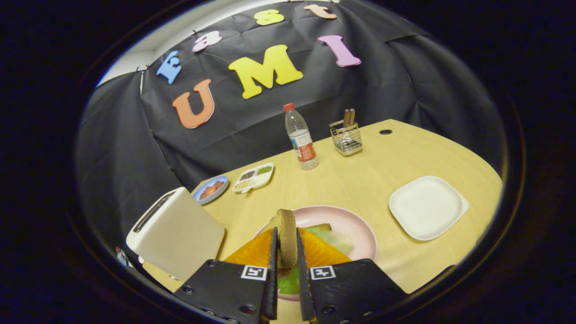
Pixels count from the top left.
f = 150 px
Q: Find the distance between the spot at 395,170 and the camera. In m, please.
A: It's about 0.29 m away.
Q: How far from the camera would you say the round pink plate is? In m, please. Don't guess: give not visible if it isn't shown.
A: Close to 0.18 m.
Q: Depth to the pale green leafy greens, please. In m, please. Don't guess: give not visible if it isn't shown.
A: Around 0.18 m.
Q: The spot at 335,90 is how far from the camera? In m, please.
A: It's 0.69 m away.
